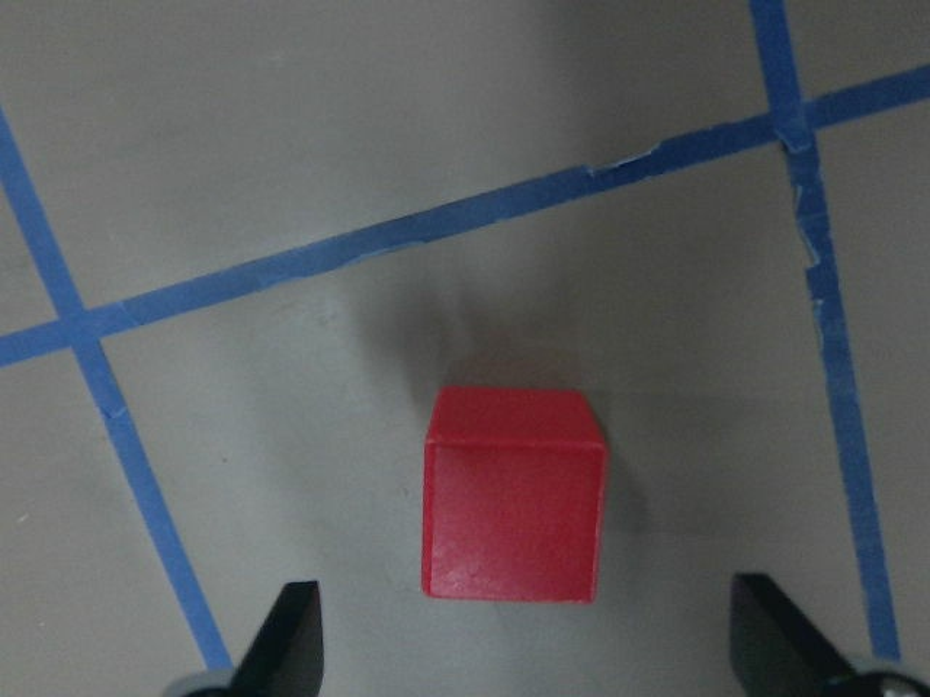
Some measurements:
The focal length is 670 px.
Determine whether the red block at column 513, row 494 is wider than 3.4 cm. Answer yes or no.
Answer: yes
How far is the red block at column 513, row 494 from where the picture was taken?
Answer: I'd say 184 mm.
